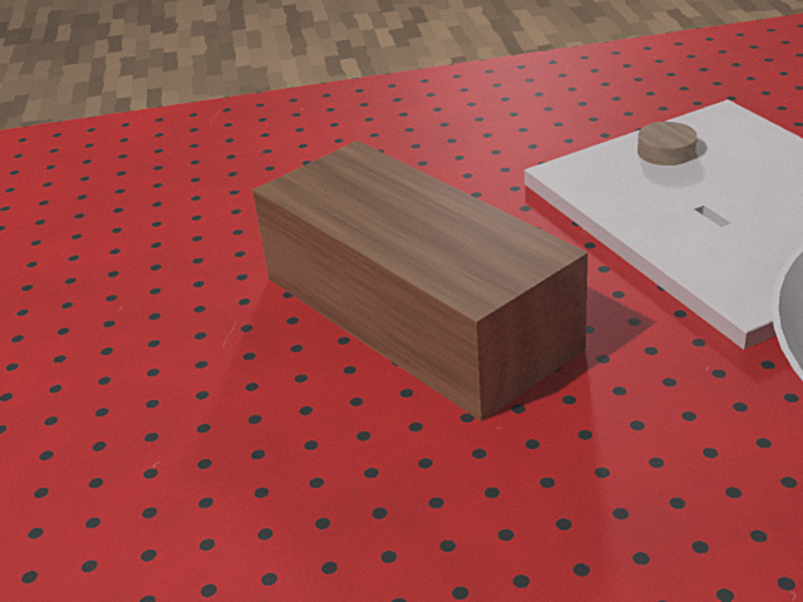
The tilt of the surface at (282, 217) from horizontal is 89 degrees.
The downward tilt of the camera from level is 36 degrees.
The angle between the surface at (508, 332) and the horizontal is 90 degrees.
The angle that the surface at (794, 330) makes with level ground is 52 degrees.
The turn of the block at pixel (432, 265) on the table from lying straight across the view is 49 degrees.
